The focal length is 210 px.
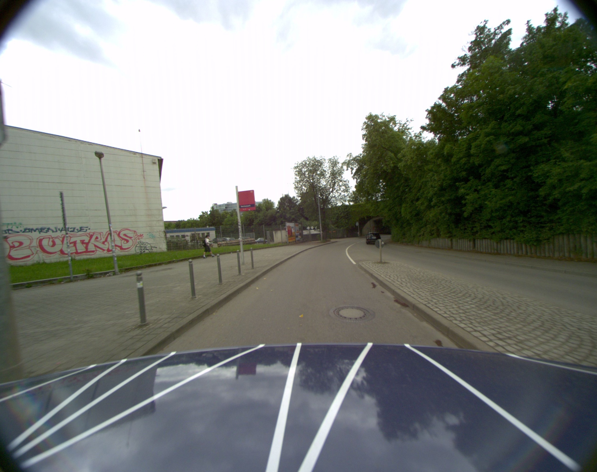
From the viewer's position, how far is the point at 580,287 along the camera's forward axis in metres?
5.61

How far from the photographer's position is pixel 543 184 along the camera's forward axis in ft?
29.2

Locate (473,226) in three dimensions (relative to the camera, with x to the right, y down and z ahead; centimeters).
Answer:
(1078, -74, 1303)

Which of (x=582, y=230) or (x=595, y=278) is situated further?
(x=582, y=230)

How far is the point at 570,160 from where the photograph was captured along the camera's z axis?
23.7 ft

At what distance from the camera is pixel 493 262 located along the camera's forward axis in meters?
9.73

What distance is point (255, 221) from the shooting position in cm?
5887

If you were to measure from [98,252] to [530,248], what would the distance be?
90.3 ft

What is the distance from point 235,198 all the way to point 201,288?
5184 millimetres

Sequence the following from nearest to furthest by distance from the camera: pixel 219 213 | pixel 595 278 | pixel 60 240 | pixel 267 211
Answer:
pixel 595 278, pixel 60 240, pixel 267 211, pixel 219 213

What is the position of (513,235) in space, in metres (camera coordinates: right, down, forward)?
(10.79, -0.12, 10.55)

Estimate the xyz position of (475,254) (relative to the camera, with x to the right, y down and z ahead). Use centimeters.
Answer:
(1050, 95, 1248)

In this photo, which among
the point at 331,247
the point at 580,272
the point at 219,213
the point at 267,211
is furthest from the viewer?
the point at 219,213

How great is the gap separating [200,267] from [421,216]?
1899 cm

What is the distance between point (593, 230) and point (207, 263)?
707 inches

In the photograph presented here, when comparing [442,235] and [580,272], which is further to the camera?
[442,235]

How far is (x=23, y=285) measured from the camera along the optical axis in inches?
368

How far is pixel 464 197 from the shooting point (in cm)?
1349

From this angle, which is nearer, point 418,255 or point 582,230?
point 582,230

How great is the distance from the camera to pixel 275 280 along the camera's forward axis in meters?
7.77

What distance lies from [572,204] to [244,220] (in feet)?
207

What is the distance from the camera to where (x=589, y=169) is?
664 centimetres

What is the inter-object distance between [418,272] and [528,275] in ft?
11.8
